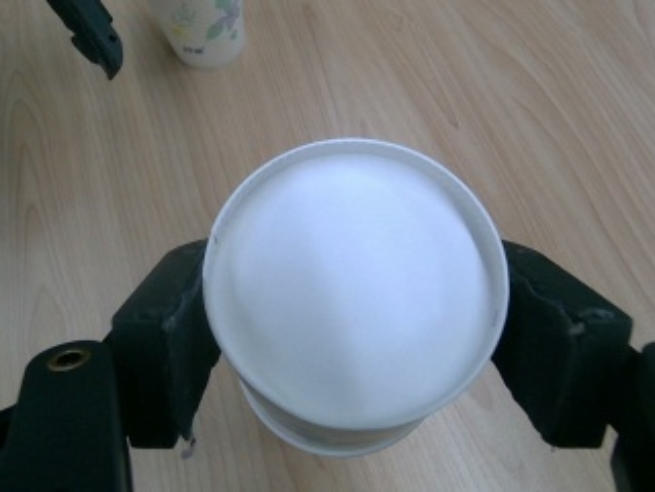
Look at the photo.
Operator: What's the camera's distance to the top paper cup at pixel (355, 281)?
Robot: 3.3 in
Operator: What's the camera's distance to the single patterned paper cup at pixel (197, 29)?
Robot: 11.0 in
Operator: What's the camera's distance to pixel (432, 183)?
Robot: 3.6 in
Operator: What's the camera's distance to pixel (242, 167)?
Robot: 11.5 in
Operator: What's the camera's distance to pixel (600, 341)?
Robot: 2.7 in
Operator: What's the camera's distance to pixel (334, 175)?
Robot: 3.6 in
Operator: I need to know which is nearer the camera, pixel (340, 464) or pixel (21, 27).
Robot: pixel (340, 464)
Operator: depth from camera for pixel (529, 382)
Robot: 3.2 in
